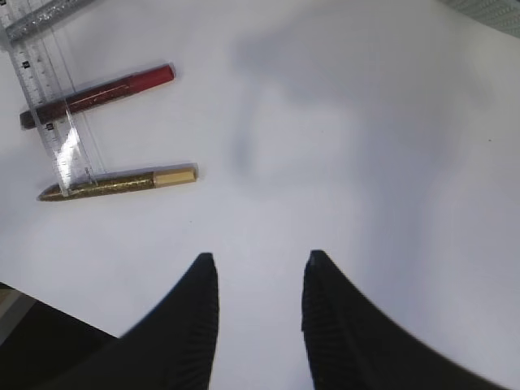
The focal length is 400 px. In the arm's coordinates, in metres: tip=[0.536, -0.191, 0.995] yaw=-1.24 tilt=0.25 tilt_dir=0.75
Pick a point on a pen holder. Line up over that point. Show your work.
Pen holder: pixel (497, 14)
Where the gripper would land: (278, 161)
Gap right in the picture ≈ 0.136 m
Gap up in the picture ≈ 0.099 m
Picture right, in the arm's axes = (cos(yaw), sin(yaw)) = (cos(-1.24), sin(-1.24)) = (0.325, -0.946)
Picture up, in the arm's axes = (-sin(yaw), cos(yaw)) = (0.946, 0.325)
Move = gap right * picture right + gap up * picture up = 0.136 * (0.325, -0.946) + 0.099 * (0.946, 0.325) = (0.138, -0.096) m
New position = tip + move = (0.536, -0.191) + (0.138, -0.096) = (0.674, -0.287) m
Distance to move = sqrt(0.138^2 + (-0.096)^2) = 0.168 m
Lined up before moving (within 0.02 m)? 0.168 >= 0.02, so no
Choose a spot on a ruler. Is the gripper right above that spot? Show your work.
Ruler: pixel (36, 57)
Where the gripper would land: (278, 161)
Gap right in the picture ≈ -0.192 m
Gap up in the picture ≈ 0.079 m
Picture right, in the arm's axes = (cos(yaw), sin(yaw)) = (cos(-1.24), sin(-1.24)) = (0.325, -0.946)
Picture up, in the arm's axes = (-sin(yaw), cos(yaw)) = (0.946, 0.325)
Move = gap right * picture right + gap up * picture up = -0.192 * (0.325, -0.946) + 0.079 * (0.946, 0.325) = (0.012, 0.207) m
New position = tip + move = (0.536, -0.191) + (0.012, 0.207) = (0.548, 0.016) m
Distance to move = sqrt(0.012^2 + 0.207^2) = 0.207 m
Lined up (within 0.02 m)? 0.207 >= 0.02, so no
